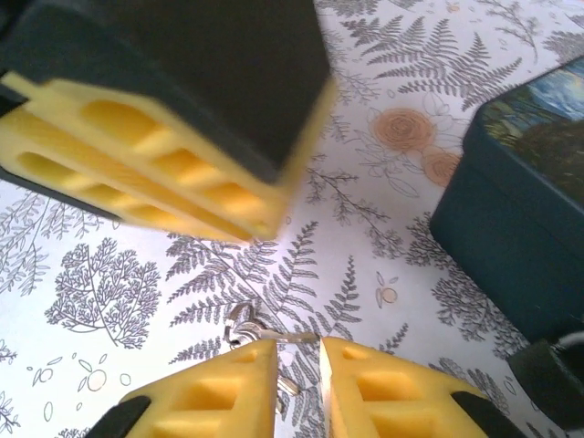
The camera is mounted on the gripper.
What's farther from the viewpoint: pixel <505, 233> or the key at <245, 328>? the key at <245, 328>
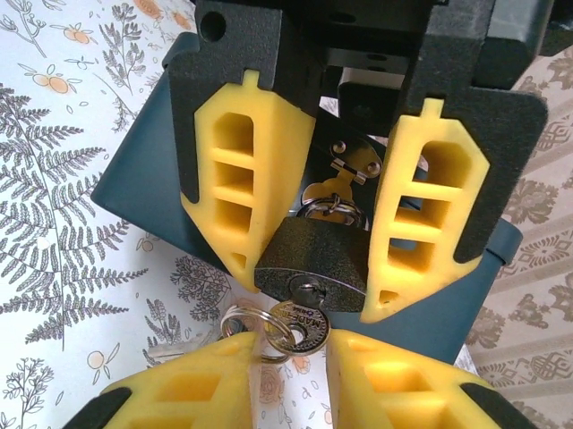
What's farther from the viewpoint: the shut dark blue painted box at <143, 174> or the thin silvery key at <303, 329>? the shut dark blue painted box
